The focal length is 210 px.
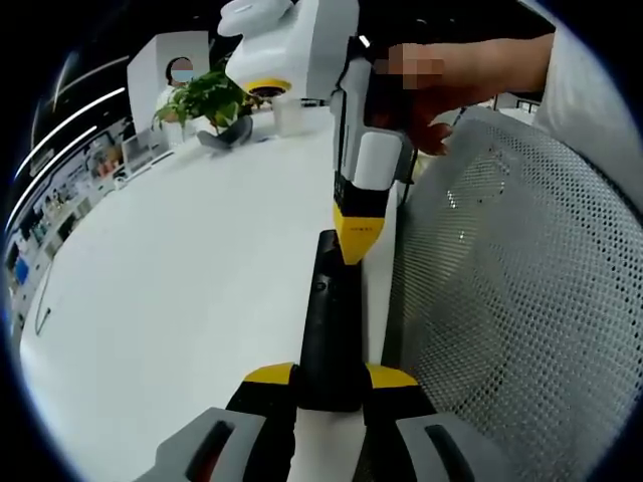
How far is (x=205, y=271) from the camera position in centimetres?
18.8

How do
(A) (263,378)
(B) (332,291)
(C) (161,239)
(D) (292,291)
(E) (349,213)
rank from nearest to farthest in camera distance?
(A) (263,378), (E) (349,213), (B) (332,291), (D) (292,291), (C) (161,239)

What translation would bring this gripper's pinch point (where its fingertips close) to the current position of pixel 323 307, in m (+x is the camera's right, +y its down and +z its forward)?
(-0.004, -0.017, 0.016)

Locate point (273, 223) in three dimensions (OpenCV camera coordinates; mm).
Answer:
(-67, -40, 236)

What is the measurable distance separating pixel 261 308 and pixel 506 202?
7.91 inches

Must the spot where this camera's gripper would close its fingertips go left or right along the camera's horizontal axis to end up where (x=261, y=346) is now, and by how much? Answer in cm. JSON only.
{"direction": "left", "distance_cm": 4.8}

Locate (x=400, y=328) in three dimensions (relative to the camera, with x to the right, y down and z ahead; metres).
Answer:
(0.056, 0.058, 0.161)

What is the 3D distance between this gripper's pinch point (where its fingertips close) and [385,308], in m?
0.05

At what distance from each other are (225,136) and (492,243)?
0.69 metres

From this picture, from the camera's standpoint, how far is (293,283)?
175 millimetres

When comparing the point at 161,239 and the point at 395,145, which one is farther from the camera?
the point at 161,239

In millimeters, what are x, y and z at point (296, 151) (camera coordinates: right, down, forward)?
(-78, -236, 423)

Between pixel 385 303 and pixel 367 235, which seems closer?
pixel 367 235

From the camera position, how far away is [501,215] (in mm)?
111

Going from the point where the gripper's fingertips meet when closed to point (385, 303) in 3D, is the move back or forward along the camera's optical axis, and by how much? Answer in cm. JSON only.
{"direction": "forward", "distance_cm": 3.2}

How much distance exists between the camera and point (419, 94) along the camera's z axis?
8.9cm

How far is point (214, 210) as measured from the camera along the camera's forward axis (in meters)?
0.27

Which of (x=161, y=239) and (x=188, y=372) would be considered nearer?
(x=188, y=372)

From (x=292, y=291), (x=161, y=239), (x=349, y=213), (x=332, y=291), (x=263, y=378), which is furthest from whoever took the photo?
(x=161, y=239)

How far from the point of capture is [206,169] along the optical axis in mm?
403

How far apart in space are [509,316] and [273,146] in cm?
55.2

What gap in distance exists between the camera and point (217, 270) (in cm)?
18.8

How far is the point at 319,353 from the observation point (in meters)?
0.12

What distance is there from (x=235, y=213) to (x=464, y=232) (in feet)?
0.86

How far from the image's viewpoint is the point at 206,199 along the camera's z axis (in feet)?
0.96

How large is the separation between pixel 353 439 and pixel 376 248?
0.16 meters

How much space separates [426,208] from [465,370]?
0.15 metres
